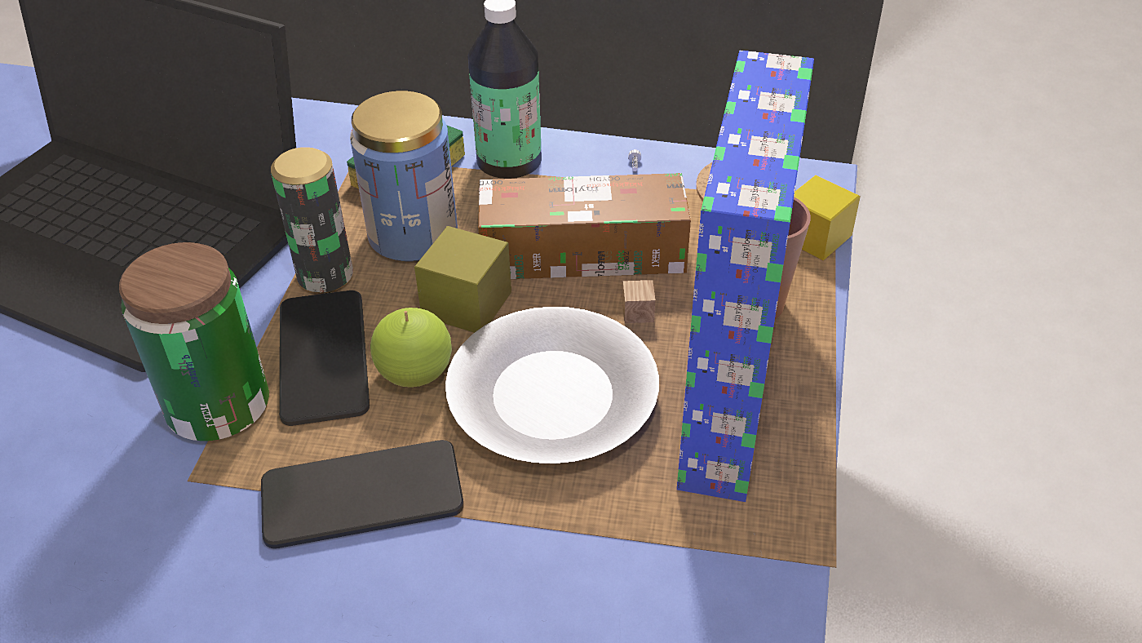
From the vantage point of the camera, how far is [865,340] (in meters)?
2.075

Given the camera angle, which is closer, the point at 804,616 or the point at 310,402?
the point at 804,616

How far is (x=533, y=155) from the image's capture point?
3.836ft

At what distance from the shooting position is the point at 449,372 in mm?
944

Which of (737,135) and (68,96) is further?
(68,96)

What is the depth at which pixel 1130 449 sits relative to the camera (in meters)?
1.882

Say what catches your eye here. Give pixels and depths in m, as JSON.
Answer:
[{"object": "block", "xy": [827, 215], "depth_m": 1.042}, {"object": "bolt", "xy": [635, 158], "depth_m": 1.182}]

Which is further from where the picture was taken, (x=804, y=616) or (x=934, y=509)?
(x=934, y=509)

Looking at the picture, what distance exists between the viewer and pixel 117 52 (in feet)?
3.605

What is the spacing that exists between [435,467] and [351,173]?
0.396 meters

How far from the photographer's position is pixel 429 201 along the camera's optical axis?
1033mm

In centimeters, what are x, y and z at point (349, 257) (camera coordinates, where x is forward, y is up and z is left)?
(104.6, 6.0, 20.7)

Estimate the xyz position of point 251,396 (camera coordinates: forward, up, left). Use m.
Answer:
(0.911, -0.062, 0.261)

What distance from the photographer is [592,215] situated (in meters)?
1.024

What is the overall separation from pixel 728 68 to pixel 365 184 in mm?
584

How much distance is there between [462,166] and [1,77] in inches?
23.39

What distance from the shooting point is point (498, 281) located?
1.008 metres

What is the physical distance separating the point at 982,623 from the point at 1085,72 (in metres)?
1.646
